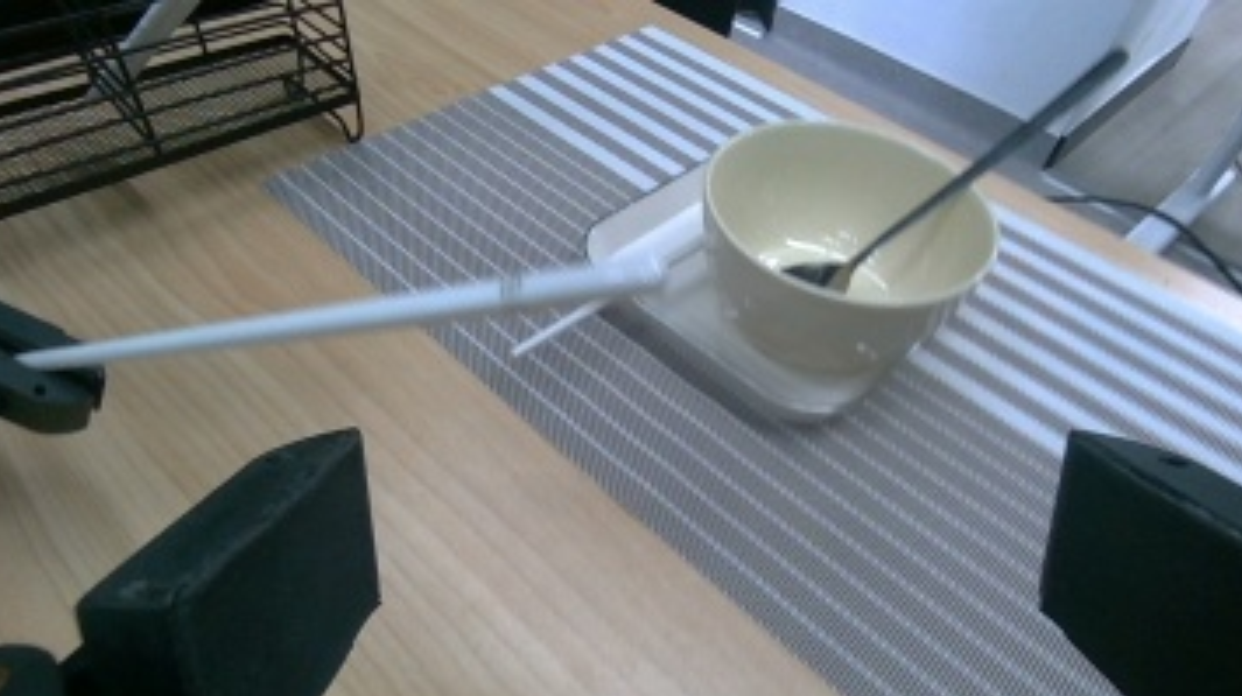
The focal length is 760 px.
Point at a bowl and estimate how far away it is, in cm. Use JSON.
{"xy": [813, 183], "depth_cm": 35.4}
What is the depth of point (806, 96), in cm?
49.5
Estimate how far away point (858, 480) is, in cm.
30.3
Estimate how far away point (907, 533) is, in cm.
28.9
